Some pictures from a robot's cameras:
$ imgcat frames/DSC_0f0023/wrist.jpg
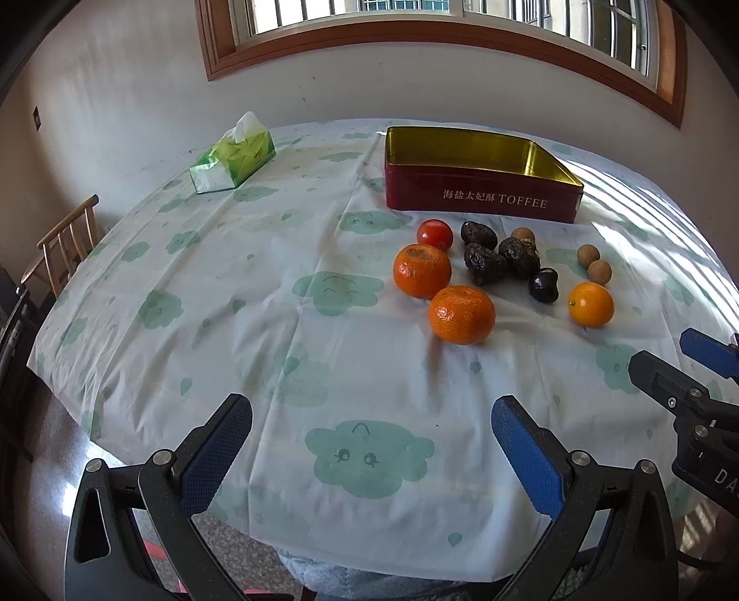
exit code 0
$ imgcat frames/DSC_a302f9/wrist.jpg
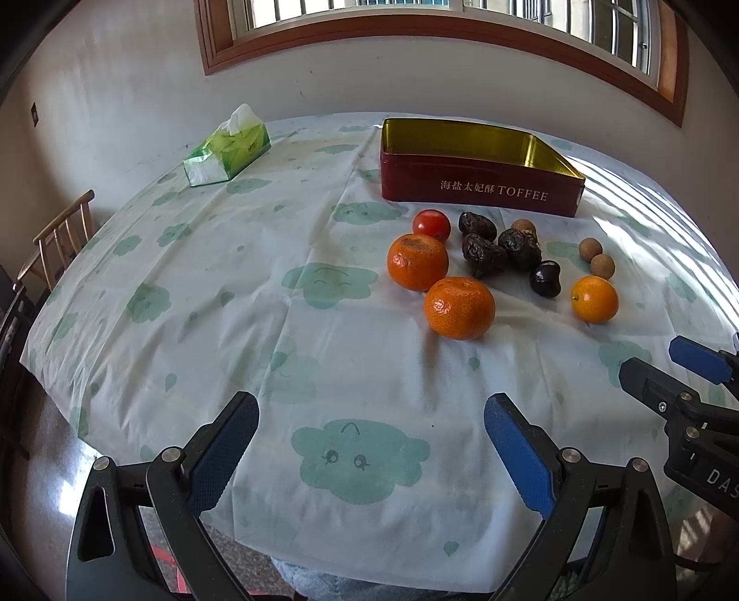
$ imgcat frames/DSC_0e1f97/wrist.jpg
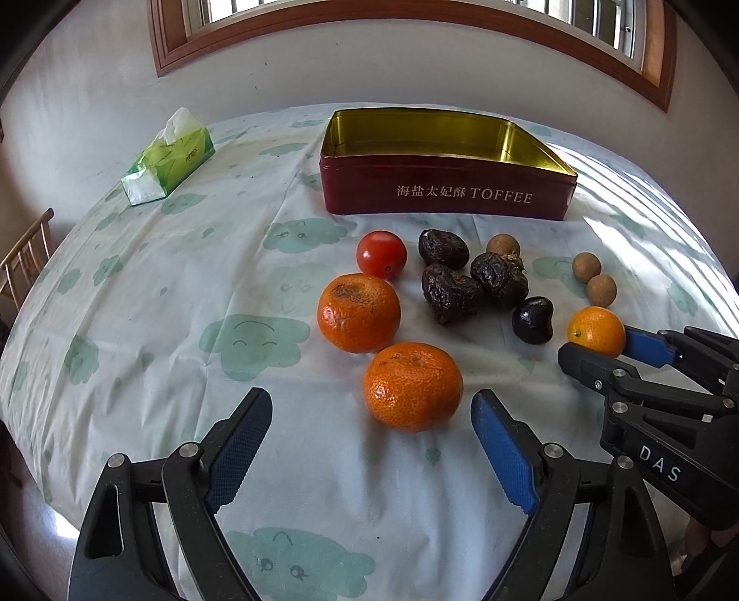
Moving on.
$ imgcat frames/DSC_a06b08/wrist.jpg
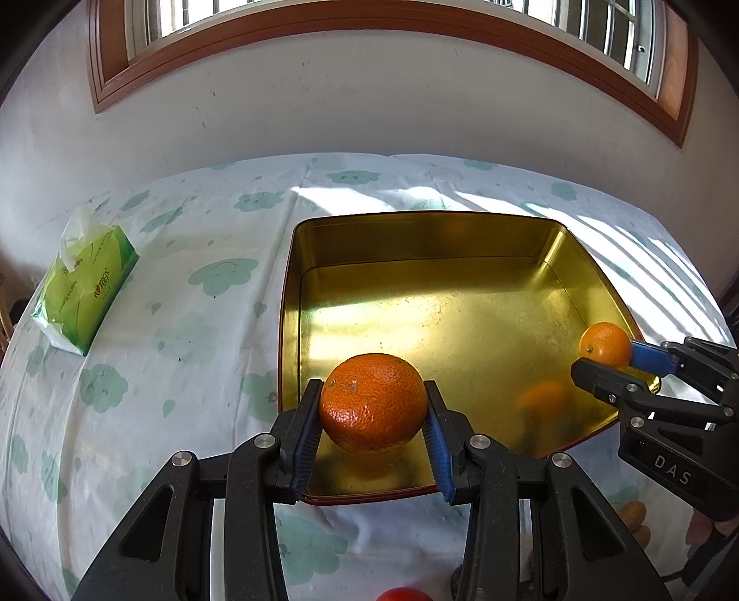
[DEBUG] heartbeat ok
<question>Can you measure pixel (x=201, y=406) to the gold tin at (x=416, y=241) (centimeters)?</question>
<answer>20.0</answer>
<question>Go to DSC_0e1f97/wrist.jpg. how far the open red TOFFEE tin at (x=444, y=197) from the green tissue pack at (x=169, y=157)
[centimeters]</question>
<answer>35.6</answer>
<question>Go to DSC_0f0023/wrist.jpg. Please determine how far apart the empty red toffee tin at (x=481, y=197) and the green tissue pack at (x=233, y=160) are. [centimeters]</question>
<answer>35.0</answer>
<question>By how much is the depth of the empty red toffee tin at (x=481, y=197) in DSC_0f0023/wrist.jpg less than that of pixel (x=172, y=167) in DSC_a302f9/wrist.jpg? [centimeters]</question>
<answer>22.6</answer>
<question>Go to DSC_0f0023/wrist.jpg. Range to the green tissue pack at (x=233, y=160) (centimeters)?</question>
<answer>34.7</answer>
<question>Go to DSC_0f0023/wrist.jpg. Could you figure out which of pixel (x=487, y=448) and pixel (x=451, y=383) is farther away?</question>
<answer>pixel (x=451, y=383)</answer>
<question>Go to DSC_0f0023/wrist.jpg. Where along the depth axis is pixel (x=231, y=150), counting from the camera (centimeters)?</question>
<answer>35.5</answer>
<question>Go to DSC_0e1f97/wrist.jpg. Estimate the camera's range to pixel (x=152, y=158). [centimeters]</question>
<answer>25.4</answer>
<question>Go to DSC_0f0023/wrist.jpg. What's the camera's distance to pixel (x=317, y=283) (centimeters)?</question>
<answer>22.2</answer>
